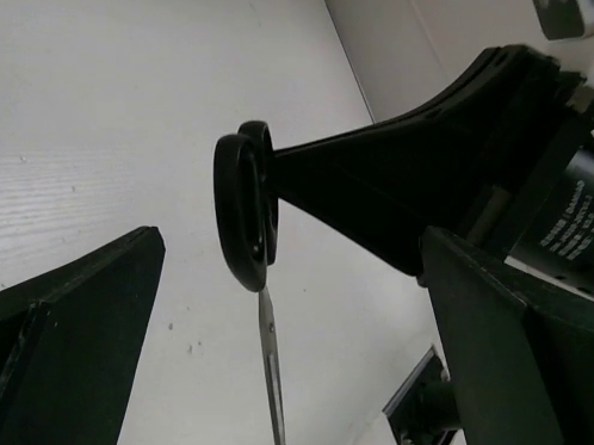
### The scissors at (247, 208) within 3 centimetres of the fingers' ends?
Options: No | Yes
Yes

